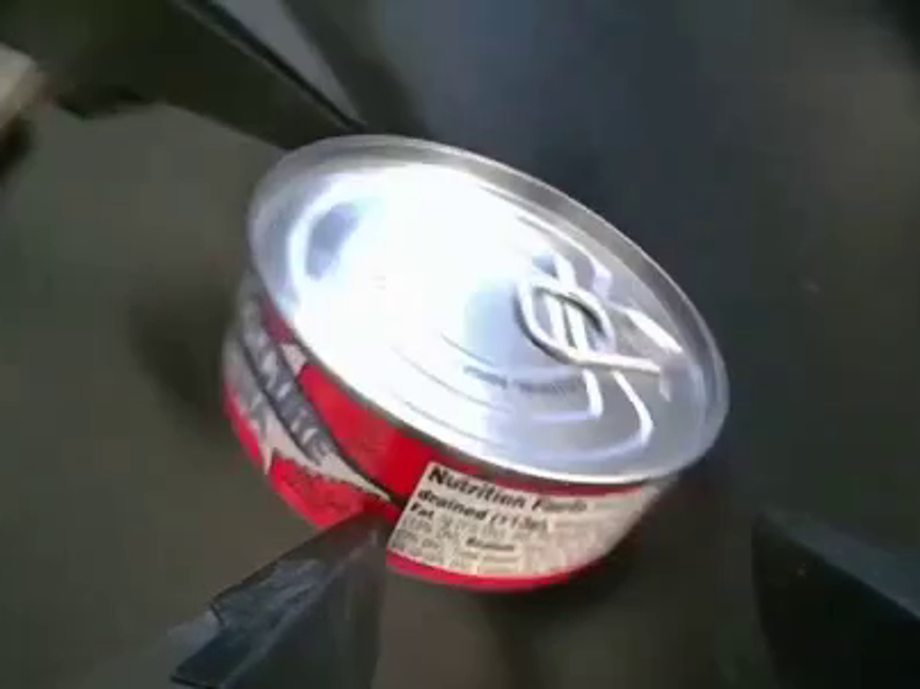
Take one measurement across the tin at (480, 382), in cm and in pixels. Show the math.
Actual span ≈ 7.5 cm
Opposite edges: (250, 258), (670, 485)
Span in pixels = √((670 - 250)² + (485 - 258)²) = 477 px
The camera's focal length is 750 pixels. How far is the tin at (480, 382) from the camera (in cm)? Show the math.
Depth = focal length × actual span / span in pixels = 750 × 7.5 / 477 = 11.8 cm
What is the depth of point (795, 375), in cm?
16.8
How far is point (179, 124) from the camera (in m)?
0.226
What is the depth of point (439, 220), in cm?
13.8
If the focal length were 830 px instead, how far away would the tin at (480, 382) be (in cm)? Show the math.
Depth = focal length × actual span / span in pixels = 830 × 7.5 / 477 = 13.1 cm
